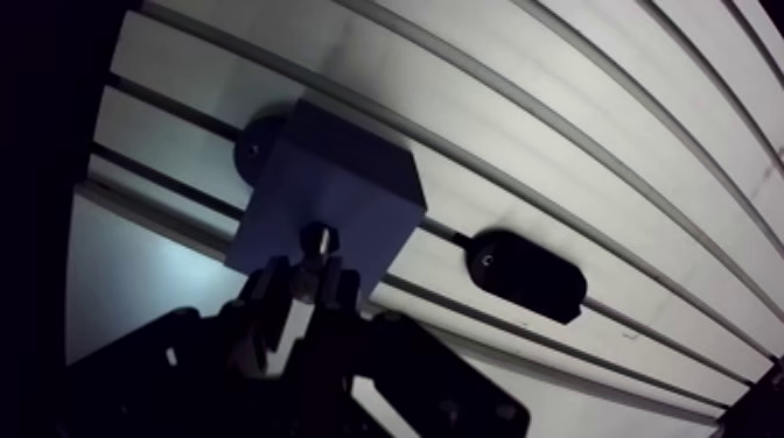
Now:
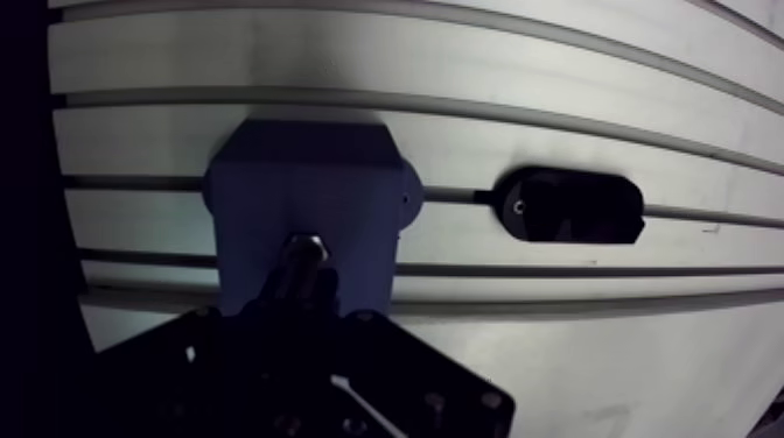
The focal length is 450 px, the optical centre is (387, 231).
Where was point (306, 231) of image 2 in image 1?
[328, 224]
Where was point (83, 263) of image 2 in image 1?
[91, 157]
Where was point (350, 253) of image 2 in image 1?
[355, 255]
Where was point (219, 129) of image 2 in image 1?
[274, 97]
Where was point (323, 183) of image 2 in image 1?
[361, 195]
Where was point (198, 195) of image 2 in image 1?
[231, 144]
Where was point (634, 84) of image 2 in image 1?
[619, 201]
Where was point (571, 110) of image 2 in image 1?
[561, 201]
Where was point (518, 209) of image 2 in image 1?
[486, 261]
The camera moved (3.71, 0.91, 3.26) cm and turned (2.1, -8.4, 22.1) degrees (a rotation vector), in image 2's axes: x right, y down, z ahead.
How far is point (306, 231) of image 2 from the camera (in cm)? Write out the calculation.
Same point in image 1: (328, 224)
Lens distortion: small
Without the rotation = (328, 224) rotated by (-2.1, 8.4, -22.1) degrees = (398, 250)
Shift in x = 398 - 306 = 92 px
Pixels from centre = 398 - 387 = 11 px
Depth = (focal length × move right - pixels from centre × move ahead) / shift = (450 × 3.71 - 11 × 3.26) / 92 = (1669.5 - 35.86) / 92 = 1633.64 / 92 = 17.8 cm
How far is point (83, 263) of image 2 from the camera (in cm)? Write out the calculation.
Same point in image 1: (91, 157)
Lens distortion: too large to triangulate
Depth ≈ 24.4 cm
